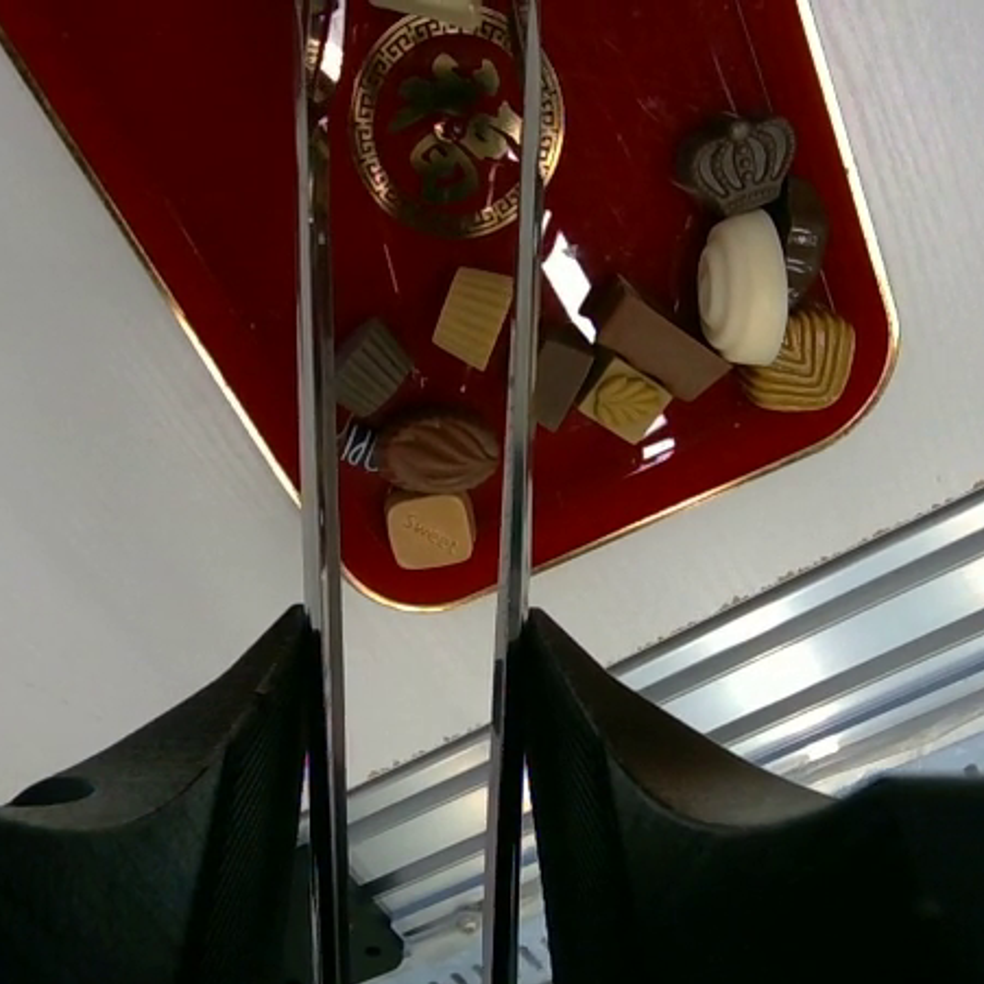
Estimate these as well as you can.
<question>Which direction, left or right, aligns the end effector with the red tray at [166, 92]?</question>
<answer>Left.</answer>
<question>For the next grasp on the tan square at [478, 300], shift left or shift right?</question>
<answer>Right.</answer>
<question>Check whether the chocolate at [662, 350] sits less than 62 mm away from the jaw tips.</question>
<answer>No.</answer>
<question>How far ahead along the tool axis is the gold emblem at [435, 121] from the TCP?</question>
<answer>137 mm.</answer>
<question>The tan square at [478, 300] — depth?</question>
<answer>222 mm.</answer>
<question>Need the left-right offset of the gold emblem at [435, 121] wrt the fingertips.</question>
<answer>5 mm to the right.</answer>
<question>How far ahead of the fingertips, in the direction they point, is the red tray at [166, 92]?</question>
<answer>142 mm.</answer>
